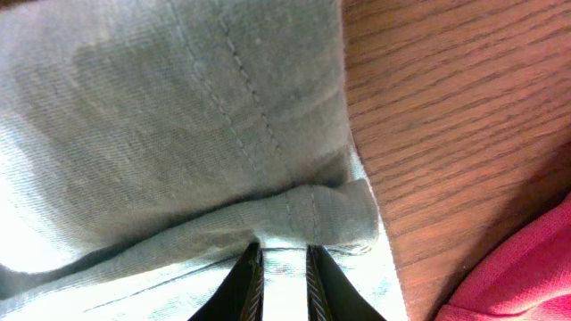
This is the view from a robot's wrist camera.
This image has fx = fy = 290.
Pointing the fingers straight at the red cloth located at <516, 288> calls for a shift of 9.0 centimetres right and 2.0 centimetres down.
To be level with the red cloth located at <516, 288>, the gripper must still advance 0.9 centimetres.
